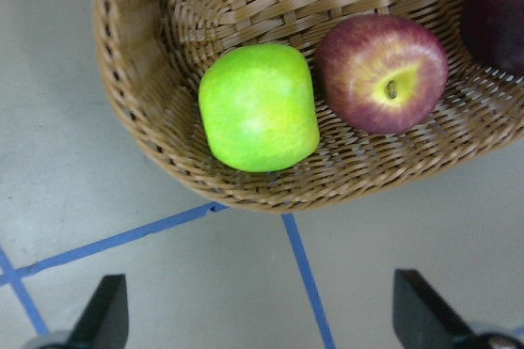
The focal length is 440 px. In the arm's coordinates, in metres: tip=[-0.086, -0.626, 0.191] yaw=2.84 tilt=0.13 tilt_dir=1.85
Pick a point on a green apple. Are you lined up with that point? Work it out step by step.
Green apple: at (276, 123)
Where the gripper would land: (228, 168)
Error right in the image ≈ 0.028 m
Error up in the image ≈ 0.033 m
Image right, in the arm's axes = (cos(yaw), sin(yaw)) = (cos(2.84), sin(2.84)) = (-0.955, 0.297)
Image up, in the arm's axes = (-sin(yaw), cos(yaw)) = (-0.297, -0.955)
Move = error right · image right + error up · image up = 0.028 · (-0.955, 0.297) + 0.033 · (-0.297, -0.955) = (-0.037, -0.023) m
New position = tip + move = (-0.086, -0.626) + (-0.037, -0.023) = (-0.123, -0.649) m
Length of the move = √((-0.037)² + (-0.023)²) = 0.044 m
Lined up (within 0.02 m)? 0.044 ≥ 0.02, so no
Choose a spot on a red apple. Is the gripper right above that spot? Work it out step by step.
Red apple: at (380, 64)
Where the gripper would land: (228, 168)
Error right in the image ≈ 0.094 m
Error up in the image ≈ 0.066 m
Image right, in the arm's axes = (cos(yaw), sin(yaw)) = (cos(2.84), sin(2.84)) = (-0.955, 0.297)
Image up, in the arm's axes = (-sin(yaw), cos(yaw)) = (-0.297, -0.955)
Move = error right · image right + error up · image up = 0.094 · (-0.955, 0.297) + 0.066 · (-0.297, -0.955) = (-0.109, -0.035) m
New position = tip + move = (-0.086, -0.626) + (-0.109, -0.035) = (-0.195, -0.661) m
Length of the move = √((-0.109)² + (-0.035)²) = 0.114 m
Lined up (within 0.02 m)? 0.114 ≥ 0.02, so no
